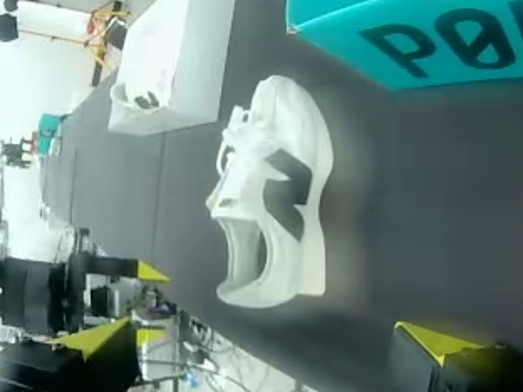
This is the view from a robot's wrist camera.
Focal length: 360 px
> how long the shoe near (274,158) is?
Approximately 28.0 centimeters.
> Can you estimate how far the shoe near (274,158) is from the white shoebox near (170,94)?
Approximately 26.0 centimeters.
